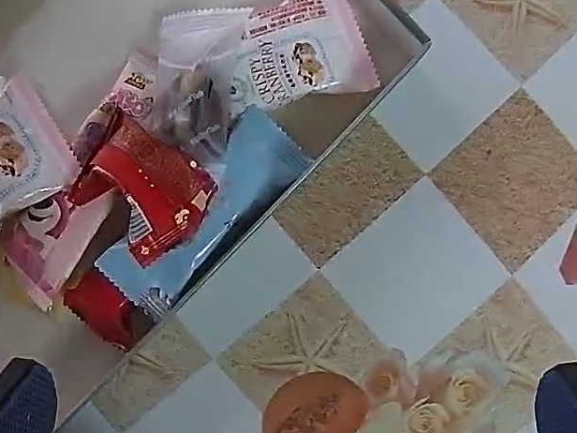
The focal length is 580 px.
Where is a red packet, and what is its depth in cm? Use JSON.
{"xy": [170, 194], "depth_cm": 21.9}
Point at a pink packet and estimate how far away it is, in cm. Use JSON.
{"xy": [50, 236], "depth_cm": 23.3}
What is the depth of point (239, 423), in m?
0.229
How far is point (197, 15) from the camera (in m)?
0.240
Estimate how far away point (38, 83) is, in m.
0.242
